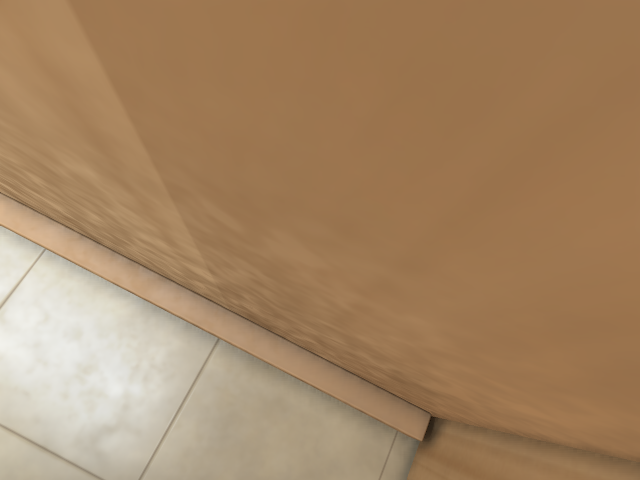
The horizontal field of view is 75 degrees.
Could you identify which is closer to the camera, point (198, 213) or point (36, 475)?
point (198, 213)

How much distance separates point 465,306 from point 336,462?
768mm

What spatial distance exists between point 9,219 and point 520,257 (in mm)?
1031

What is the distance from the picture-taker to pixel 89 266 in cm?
87.3

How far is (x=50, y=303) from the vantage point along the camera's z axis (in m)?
0.915

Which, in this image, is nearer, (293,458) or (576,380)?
(576,380)

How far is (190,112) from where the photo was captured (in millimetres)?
197

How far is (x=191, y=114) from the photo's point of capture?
19.9cm

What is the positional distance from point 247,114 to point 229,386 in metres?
0.838

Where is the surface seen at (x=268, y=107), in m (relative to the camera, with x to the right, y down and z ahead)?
(-0.020, -0.053, 0.165)

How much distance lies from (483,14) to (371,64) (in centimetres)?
3.5

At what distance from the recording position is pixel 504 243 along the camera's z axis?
0.173m

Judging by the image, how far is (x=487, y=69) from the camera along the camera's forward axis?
106 millimetres

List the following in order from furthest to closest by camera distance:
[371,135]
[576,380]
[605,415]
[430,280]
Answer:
[605,415] > [576,380] > [430,280] > [371,135]

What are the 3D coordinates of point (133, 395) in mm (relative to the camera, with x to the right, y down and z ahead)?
(-396, 330, 878)

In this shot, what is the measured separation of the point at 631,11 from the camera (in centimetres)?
8.1

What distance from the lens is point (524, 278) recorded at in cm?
19.1

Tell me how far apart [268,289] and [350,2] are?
41.0cm

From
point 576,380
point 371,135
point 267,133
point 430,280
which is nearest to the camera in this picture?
point 371,135

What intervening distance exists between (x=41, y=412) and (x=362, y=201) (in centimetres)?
95.4

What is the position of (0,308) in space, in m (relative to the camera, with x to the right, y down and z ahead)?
(-0.695, 0.149, 0.900)

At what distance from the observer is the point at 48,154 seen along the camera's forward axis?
40.1 cm

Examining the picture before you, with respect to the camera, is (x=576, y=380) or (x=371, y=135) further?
(x=576, y=380)
